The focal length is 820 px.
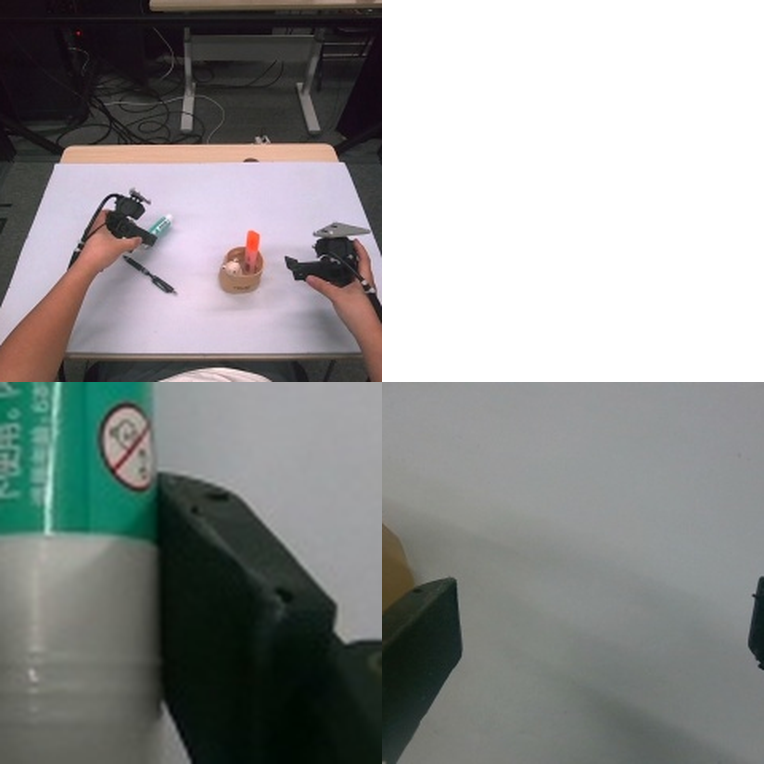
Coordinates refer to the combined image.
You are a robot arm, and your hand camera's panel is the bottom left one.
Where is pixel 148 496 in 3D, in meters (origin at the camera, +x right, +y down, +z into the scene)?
(-0.005, -0.009, 0.097)

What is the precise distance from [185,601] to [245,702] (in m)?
0.015

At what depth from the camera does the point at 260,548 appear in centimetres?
8.8

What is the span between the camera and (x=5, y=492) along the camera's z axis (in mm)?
90

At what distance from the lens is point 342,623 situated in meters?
0.150

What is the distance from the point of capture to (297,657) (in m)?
0.080

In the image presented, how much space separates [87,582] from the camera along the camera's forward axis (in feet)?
0.298

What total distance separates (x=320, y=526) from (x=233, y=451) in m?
0.020

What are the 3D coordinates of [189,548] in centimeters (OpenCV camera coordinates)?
(-0.1, -0.3, 9.2)

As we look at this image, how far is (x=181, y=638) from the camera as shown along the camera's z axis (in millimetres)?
94

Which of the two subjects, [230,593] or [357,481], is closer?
[230,593]

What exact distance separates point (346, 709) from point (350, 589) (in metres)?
0.077

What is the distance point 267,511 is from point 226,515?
0.052 metres

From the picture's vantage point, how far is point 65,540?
9.0 cm

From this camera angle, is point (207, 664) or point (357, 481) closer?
point (207, 664)

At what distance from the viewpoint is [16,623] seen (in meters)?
0.088

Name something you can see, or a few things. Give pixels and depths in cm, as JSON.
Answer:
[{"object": "green-and-white glue stick", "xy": [54, 443], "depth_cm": 9.0}]
